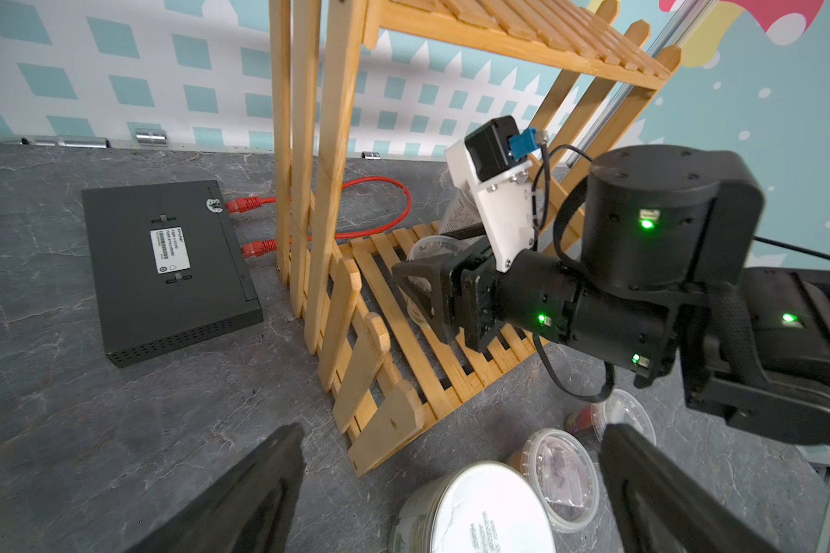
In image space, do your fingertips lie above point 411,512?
Yes
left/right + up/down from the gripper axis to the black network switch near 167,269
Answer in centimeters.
Left by 23.9 centimetres, down by 3.1 centimetres
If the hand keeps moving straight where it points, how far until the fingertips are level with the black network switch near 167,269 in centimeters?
17.3 centimetres
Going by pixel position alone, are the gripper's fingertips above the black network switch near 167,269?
No
